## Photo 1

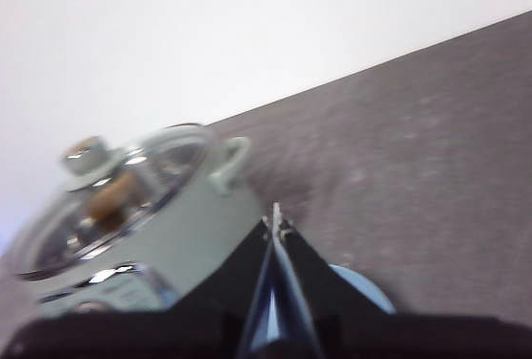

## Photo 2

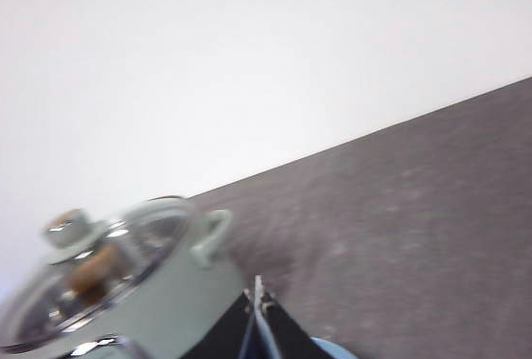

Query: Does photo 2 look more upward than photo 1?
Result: yes
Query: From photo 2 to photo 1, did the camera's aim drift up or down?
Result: down
